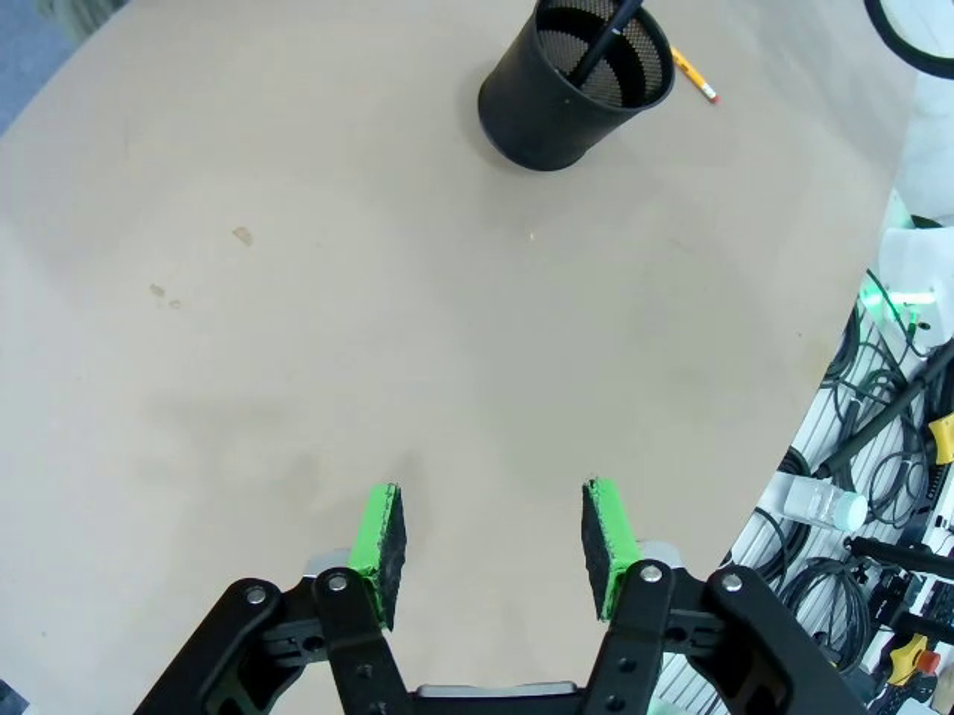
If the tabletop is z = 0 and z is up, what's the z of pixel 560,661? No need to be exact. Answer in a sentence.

It's 0 inches up.

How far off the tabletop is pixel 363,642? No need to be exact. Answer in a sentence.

It's 8 inches up.

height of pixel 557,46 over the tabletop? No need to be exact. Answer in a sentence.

It's 2 inches up.

